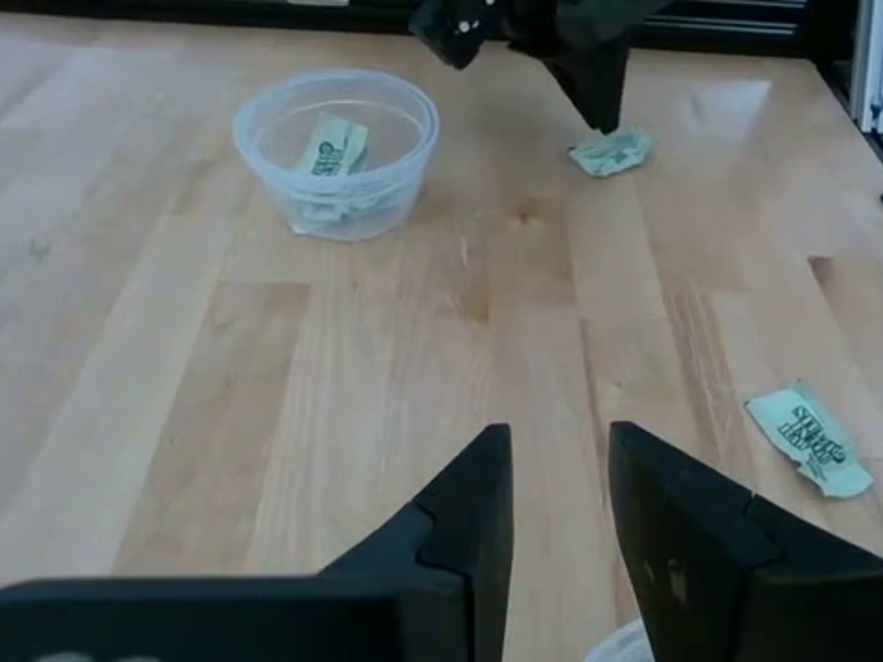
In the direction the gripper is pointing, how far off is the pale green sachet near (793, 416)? 15 cm.
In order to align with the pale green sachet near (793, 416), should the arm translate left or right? Right.
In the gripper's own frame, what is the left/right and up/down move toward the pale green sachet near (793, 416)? 12 cm to the right; 7 cm down.
